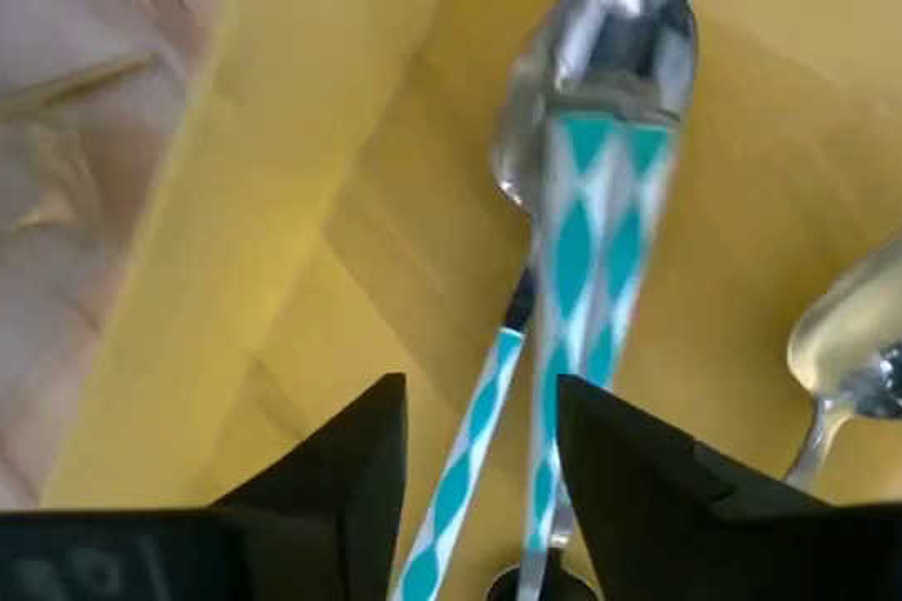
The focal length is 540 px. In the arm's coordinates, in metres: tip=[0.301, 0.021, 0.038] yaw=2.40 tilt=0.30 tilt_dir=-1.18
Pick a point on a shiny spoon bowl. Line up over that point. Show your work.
Shiny spoon bowl: pixel (877, 326)
Spot straight below the gripper: (513, 340)
Error right in the picture ≈ 0.080 m
Error up in the picture ≈ 0.011 m
Picture right, in the arm's axes = (cos(yaw), sin(yaw)) = (cos(2.40), sin(2.40)) = (-0.737, 0.675)
Picture up, in the arm's axes = (-sin(yaw), cos(yaw)) = (-0.675, -0.737)
Move = error right · picture right + error up · picture up = 0.080 · (-0.737, 0.675) + 0.011 · (-0.675, -0.737) = (-0.066, 0.046) m
New position = tip + move = (0.301, 0.021) + (-0.066, 0.046) = (0.235, 0.067) m
Distance to move = √((-0.066)² + 0.046²) = 0.080 m
Lined up before the move (within 0.02 m)? 0.080 ≥ 0.02, so no
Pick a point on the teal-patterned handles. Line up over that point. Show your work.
Teal-patterned handles: pixel (580, 267)
Spot straight below the gripper: (513, 340)
Error right in the picture ≈ 0.016 m
Error up in the picture ≈ 0.021 m
Picture right, in the arm's axes = (cos(yaw), sin(yaw)) = (cos(2.40), sin(2.40)) = (-0.737, 0.675)
Picture up, in the arm's axes = (-sin(yaw), cos(yaw)) = (-0.675, -0.737)
Move = error right · picture right + error up · picture up = 0.016 · (-0.737, 0.675) + 0.021 · (-0.675, -0.737) = (-0.026, -0.005) m
New position = tip + move = (0.301, 0.021) + (-0.026, -0.005) = (0.275, 0.016) m
Distance to move = √((-0.026)² + (-0.005)²) = 0.026 m
Lined up before the move (within 0.02 m)? 0.026 ≥ 0.02, so no
